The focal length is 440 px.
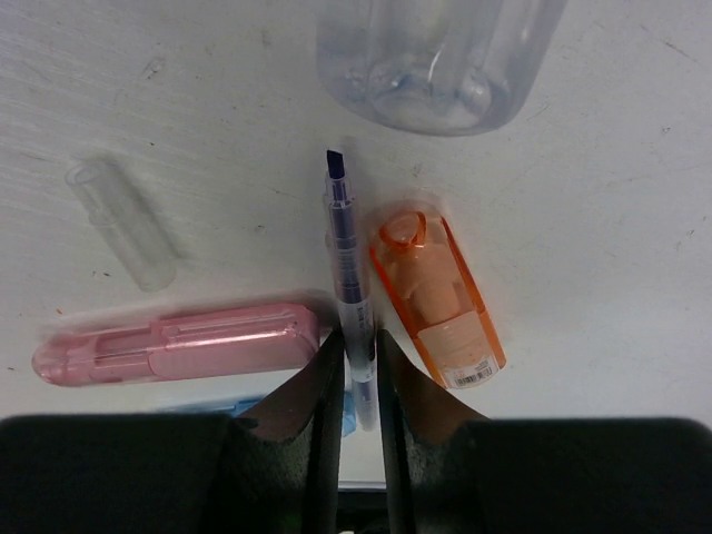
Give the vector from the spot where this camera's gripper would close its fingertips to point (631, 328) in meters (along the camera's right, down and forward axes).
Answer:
(0.104, 0.003, 0.017)

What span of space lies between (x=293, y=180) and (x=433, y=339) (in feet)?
0.207

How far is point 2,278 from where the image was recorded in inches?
4.24

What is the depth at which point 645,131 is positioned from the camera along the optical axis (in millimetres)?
96

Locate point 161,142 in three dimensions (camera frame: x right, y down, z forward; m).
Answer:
(-0.039, -0.025, 0.084)

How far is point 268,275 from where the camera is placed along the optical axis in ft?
0.388

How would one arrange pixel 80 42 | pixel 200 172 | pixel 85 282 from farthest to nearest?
1. pixel 85 282
2. pixel 200 172
3. pixel 80 42

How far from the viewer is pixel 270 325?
4.75 inches

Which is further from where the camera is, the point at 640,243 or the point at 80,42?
the point at 640,243

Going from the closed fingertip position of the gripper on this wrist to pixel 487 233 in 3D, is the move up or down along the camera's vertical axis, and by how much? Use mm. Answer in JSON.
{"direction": "up", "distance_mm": 29}

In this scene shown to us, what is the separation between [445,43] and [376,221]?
43 millimetres

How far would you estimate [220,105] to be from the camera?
8.0 centimetres

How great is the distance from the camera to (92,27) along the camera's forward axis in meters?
0.068

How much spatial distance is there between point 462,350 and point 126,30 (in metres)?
0.114

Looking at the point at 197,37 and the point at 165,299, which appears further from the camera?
the point at 165,299

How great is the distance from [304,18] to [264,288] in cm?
7.1

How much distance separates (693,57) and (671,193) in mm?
38

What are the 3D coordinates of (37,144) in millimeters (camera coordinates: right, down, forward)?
(-62, -25, 82)

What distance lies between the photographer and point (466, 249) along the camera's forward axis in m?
0.119

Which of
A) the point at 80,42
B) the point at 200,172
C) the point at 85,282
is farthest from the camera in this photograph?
the point at 85,282

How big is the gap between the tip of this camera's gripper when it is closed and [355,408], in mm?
42

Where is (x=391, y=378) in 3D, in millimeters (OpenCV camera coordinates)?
(6, 23, 97)

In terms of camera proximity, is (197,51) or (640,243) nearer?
(197,51)

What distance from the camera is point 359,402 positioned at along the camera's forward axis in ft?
0.536

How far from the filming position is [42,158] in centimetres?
8.4

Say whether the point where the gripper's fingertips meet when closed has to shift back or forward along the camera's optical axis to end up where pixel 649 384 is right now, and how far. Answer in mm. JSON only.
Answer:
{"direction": "forward", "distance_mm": 64}

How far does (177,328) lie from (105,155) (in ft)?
0.184
